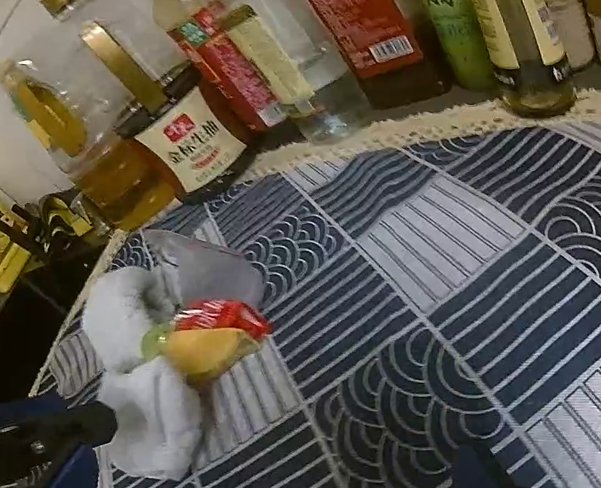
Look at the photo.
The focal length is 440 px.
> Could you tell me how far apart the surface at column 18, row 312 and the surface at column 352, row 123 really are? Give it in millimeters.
729 millimeters.
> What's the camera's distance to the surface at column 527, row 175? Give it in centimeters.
22.5 centimeters.
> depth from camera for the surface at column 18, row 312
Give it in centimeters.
72.0 centimeters.
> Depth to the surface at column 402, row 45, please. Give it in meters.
0.300 meters.
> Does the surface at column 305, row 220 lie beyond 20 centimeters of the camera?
Yes.
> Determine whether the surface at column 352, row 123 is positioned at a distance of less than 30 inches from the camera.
Yes.
